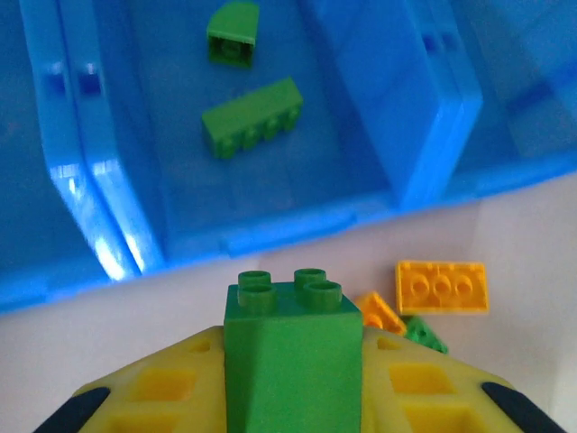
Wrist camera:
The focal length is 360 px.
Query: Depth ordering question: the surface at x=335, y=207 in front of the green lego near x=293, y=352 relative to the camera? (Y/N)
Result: N
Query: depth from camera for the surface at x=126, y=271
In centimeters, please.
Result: The surface at x=126, y=271 is at a depth of 16.3 centimeters.
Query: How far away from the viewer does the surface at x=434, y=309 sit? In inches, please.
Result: The surface at x=434, y=309 has a depth from the camera of 9.0 inches.
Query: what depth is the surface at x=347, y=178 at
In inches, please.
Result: The estimated depth of the surface at x=347, y=178 from the camera is 10.0 inches.
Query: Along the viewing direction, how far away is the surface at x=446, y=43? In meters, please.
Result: The distance between the lens and the surface at x=446, y=43 is 0.160 meters.
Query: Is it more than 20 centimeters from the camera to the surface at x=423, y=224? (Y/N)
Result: Y
